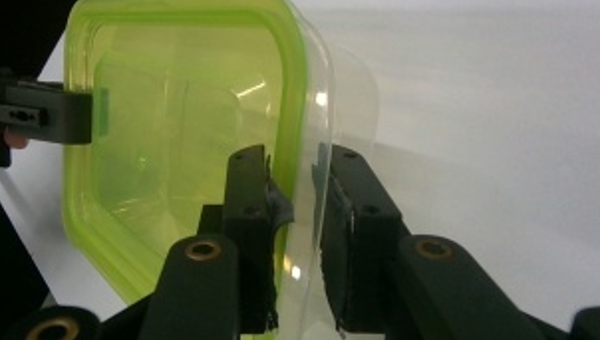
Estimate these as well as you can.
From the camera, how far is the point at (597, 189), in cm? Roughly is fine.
13 centimeters

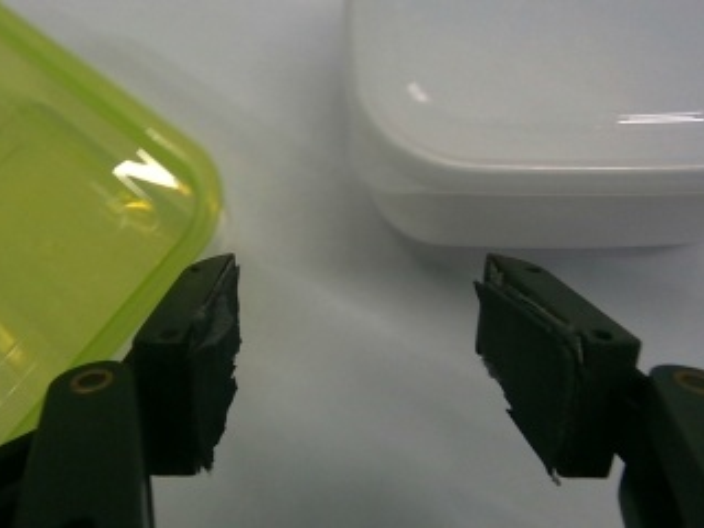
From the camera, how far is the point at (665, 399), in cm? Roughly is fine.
7 centimeters

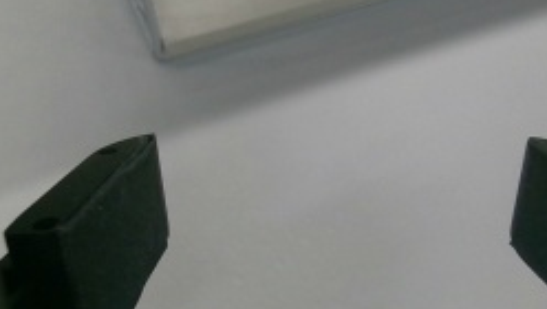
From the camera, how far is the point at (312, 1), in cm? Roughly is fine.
26 centimeters

